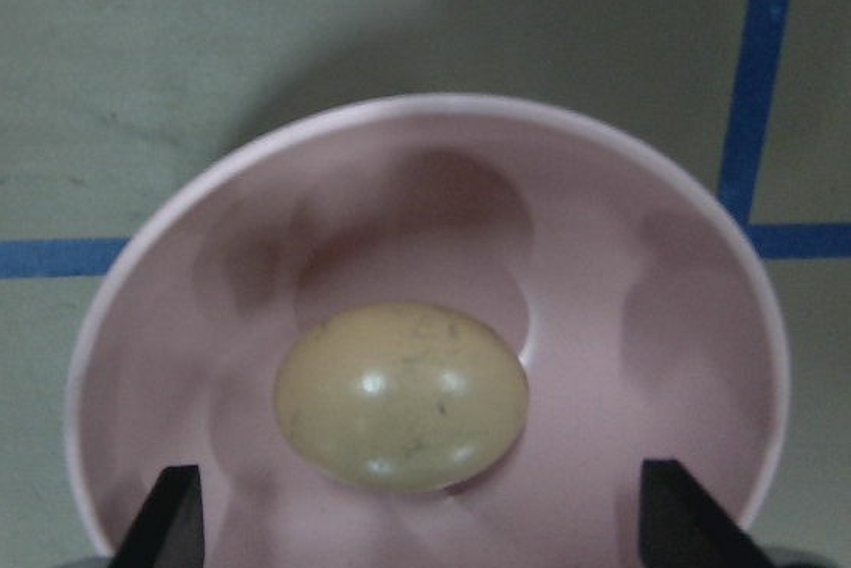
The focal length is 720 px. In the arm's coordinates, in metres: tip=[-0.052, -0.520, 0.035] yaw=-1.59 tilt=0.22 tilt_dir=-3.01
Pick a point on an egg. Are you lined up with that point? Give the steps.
Egg: pixel (402, 396)
Spot straight below the gripper: (399, 387)
Gap right in the picture ~ -0.005 m
Gap up in the picture ~ 0.030 m
Picture right, in the arm's axes = (cos(yaw), sin(yaw)) = (cos(-1.59), sin(-1.59)) = (-0.019, -1.000)
Picture up, in the arm's axes = (-sin(yaw), cos(yaw)) = (1.000, -0.019)
Move = gap right * picture right + gap up * picture up = -0.005 * (-0.019, -1.000) + 0.030 * (1.000, -0.019) = (0.030, 0.004) m
Goal = tip + move = (-0.052, -0.520) + (0.030, 0.004) = (-0.022, -0.516) m
Distance to move = sqrt(0.030**2 + 0.004**2) = 0.030 m
Lined up (within 0.02 m)? 0.030 >= 0.02, so no
